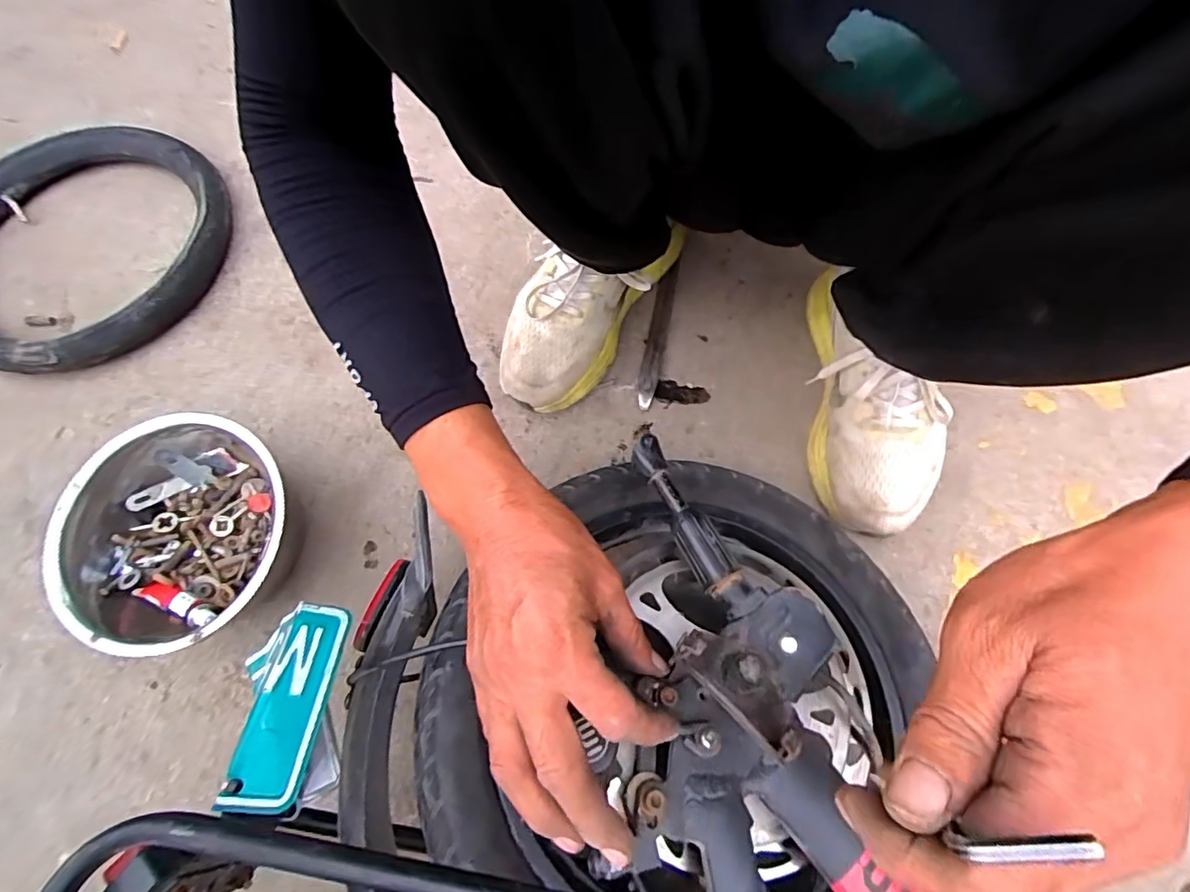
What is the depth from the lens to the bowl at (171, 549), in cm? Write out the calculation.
Edges: (43, 538), (299, 538)
True size across the line of sight ≈ 21.4 cm
Apparent size = 299 - 43 = 256 px
Focal length ≈ 550 px
Depth = focal length × true size / apparent size = 550 × 21.4 / 256 = 46.0 cm
